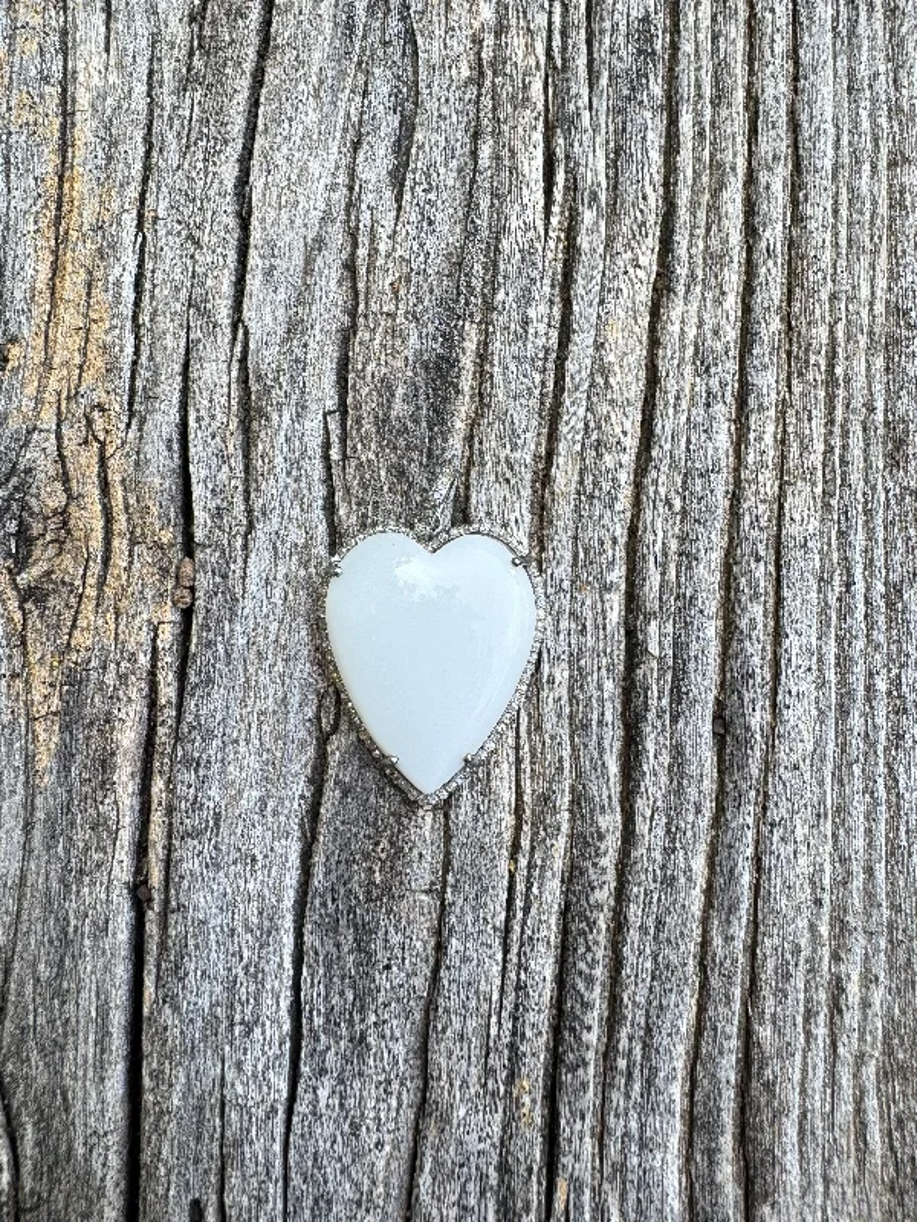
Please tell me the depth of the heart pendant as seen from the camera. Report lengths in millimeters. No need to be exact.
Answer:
151 millimetres.
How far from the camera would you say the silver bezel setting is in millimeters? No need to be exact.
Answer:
149 millimetres from the camera.
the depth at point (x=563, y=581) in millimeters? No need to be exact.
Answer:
Its depth is about 149 millimetres.
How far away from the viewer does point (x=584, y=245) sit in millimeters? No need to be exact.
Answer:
Depth: 150 millimetres.
